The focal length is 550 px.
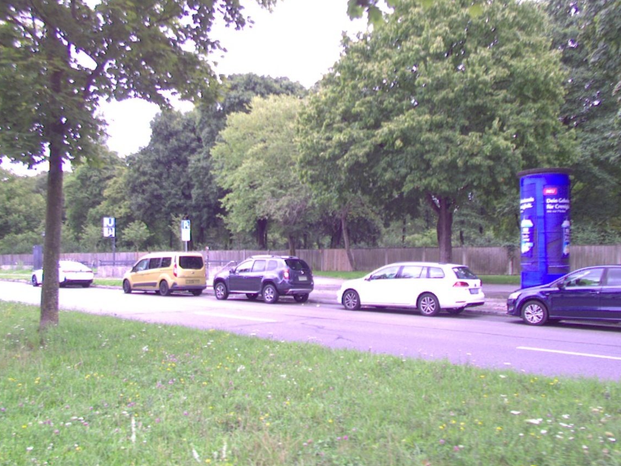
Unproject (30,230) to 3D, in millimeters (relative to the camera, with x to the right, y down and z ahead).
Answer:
(-31226, -247, 61429)

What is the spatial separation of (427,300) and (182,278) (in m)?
11.5

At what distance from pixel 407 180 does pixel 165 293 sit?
35.5ft

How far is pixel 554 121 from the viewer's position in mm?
24160

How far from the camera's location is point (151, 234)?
228ft

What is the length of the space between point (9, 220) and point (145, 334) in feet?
195

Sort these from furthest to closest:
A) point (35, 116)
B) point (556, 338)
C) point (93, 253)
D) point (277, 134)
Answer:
point (93, 253) → point (277, 134) → point (556, 338) → point (35, 116)

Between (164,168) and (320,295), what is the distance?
43867 millimetres

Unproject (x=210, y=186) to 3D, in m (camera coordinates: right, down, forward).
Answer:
(-9.96, -4.42, 54.42)

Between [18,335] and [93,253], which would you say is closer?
[18,335]

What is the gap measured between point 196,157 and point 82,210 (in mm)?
26623

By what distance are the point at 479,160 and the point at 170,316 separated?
11.6m

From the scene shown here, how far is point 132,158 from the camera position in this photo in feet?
206

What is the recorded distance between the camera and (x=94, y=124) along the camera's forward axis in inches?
299

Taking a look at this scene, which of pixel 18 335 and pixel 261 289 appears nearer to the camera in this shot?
pixel 18 335

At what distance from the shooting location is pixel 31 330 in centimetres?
887

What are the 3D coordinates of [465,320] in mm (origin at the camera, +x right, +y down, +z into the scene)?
(4231, 2313, 14763)

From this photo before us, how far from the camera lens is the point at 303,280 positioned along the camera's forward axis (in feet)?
62.6

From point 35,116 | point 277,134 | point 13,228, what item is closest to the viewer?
point 35,116

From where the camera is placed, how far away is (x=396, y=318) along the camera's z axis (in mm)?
15305

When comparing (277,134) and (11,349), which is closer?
(11,349)

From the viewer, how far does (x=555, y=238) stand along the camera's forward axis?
15639mm

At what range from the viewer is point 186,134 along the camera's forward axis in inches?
2435
